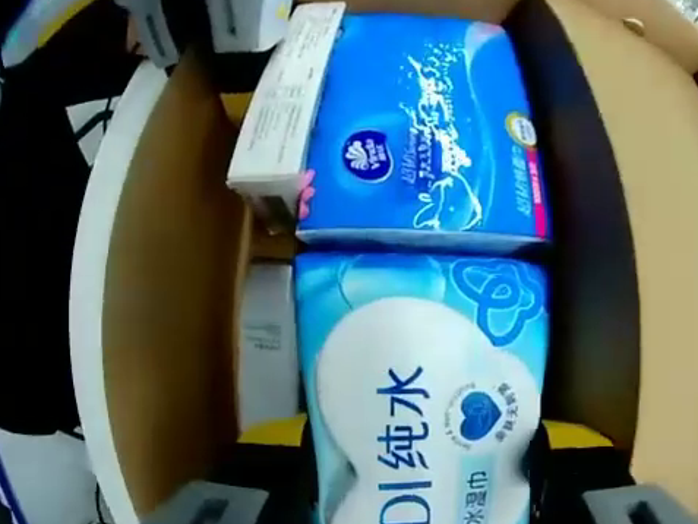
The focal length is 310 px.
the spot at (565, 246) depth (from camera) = 92 millimetres
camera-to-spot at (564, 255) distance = 93 millimetres
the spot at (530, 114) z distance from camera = 106 millimetres
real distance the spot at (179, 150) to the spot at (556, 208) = 152 millimetres
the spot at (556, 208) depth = 97 millimetres
